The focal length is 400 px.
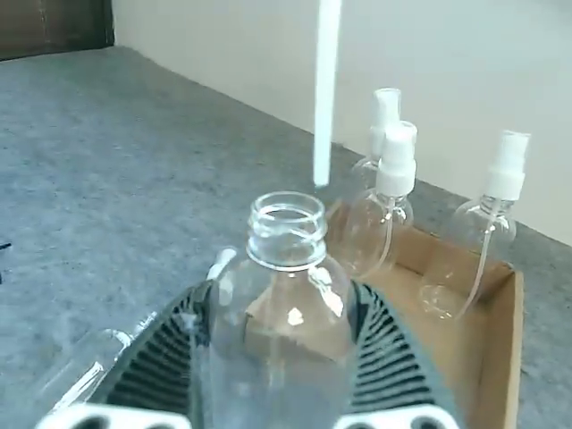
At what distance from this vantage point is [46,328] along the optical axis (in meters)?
0.250

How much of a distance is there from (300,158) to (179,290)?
9.56 inches

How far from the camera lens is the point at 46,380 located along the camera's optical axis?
0.225 meters

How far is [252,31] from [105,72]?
232mm

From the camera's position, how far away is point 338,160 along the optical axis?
49.3 centimetres

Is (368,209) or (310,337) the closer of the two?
(310,337)

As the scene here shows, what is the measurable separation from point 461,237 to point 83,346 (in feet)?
0.850

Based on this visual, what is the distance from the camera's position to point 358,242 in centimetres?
28.4

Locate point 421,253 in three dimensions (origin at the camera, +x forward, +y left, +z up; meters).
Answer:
(0.335, -0.104, -0.032)

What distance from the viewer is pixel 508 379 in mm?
225

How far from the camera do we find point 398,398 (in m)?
0.080

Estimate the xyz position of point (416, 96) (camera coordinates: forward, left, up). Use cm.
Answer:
(44.9, -13.4, 13.2)

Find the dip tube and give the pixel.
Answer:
(326, 89)

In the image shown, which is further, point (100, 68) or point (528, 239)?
point (100, 68)

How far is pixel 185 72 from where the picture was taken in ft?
2.081

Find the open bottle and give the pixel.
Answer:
(286, 349)

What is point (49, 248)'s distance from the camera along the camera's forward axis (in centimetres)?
30.3

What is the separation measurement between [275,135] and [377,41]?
163 millimetres

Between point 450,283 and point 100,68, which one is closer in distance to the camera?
point 450,283
